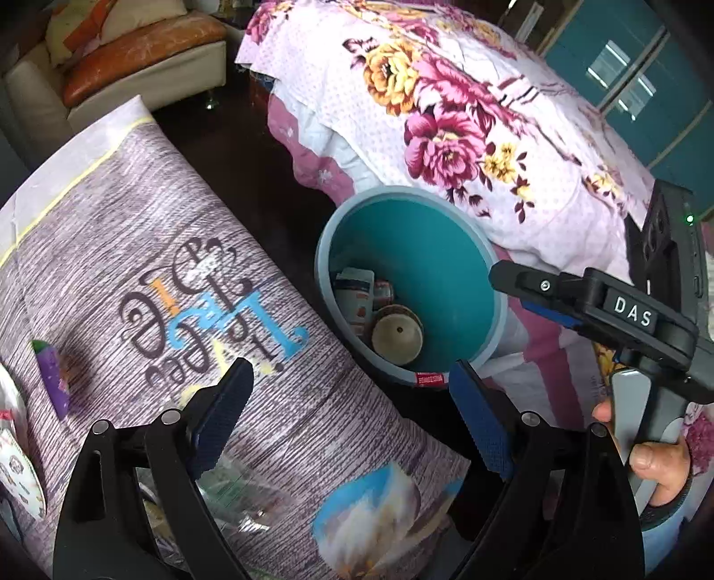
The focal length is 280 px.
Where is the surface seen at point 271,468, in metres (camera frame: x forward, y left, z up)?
(0.143, 0.050, -0.113)

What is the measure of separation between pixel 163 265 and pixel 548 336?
433 millimetres

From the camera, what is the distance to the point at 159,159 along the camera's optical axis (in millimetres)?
188

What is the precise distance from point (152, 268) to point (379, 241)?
0.321 metres

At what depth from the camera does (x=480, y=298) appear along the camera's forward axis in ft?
1.119

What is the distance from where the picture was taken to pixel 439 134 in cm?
29.9

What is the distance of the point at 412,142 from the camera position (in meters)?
0.331

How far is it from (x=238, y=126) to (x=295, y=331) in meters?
1.084

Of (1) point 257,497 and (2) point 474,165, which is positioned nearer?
(1) point 257,497

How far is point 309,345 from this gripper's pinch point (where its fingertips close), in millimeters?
57

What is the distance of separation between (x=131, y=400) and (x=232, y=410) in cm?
11.8

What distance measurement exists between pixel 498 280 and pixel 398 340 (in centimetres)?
32.3

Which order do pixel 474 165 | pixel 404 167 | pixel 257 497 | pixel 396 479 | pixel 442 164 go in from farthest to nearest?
pixel 404 167
pixel 442 164
pixel 474 165
pixel 396 479
pixel 257 497

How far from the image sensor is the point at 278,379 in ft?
0.534

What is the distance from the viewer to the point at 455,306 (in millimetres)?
398

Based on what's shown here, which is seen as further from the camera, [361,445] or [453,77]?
[453,77]

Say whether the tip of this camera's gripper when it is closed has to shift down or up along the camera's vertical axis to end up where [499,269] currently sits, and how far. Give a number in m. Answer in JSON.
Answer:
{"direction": "up", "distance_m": 0.047}

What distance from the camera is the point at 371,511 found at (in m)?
0.144

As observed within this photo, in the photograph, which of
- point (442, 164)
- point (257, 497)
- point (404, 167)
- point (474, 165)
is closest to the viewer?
point (257, 497)

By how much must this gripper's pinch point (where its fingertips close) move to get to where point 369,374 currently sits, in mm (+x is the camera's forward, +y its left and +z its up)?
(116, -19, -43)

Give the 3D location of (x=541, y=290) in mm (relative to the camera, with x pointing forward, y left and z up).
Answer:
(116, -98, 0)

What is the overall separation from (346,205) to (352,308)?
16.1 cm

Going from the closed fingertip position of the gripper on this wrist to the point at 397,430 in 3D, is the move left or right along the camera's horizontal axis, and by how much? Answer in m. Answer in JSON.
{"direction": "right", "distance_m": 0.034}

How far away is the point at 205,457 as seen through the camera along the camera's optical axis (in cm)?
6.4

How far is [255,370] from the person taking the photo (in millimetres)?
162

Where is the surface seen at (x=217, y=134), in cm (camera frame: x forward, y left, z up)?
(87.0, 52.1, 61.5)

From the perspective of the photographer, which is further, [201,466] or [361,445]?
[361,445]
